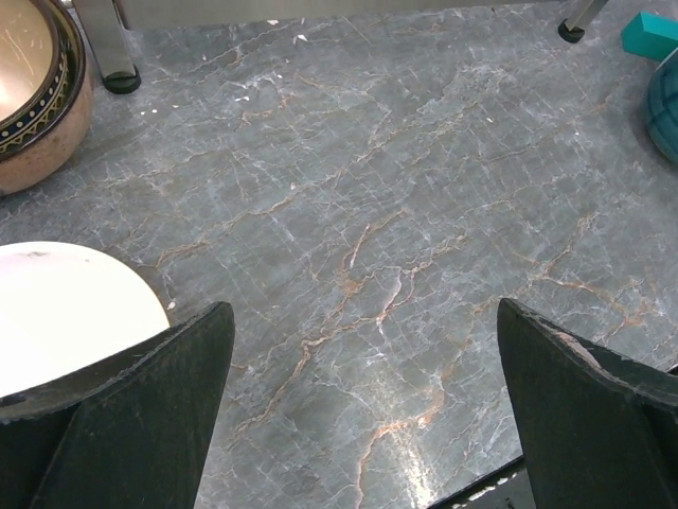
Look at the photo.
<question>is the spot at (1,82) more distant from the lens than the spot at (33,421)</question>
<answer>yep</answer>
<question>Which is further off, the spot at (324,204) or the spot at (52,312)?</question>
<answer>the spot at (324,204)</answer>
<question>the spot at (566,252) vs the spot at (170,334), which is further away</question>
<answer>the spot at (566,252)</answer>
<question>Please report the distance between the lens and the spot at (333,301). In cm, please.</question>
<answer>28.5 centimetres</answer>
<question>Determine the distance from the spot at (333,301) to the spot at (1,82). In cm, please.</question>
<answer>22.8 centimetres</answer>
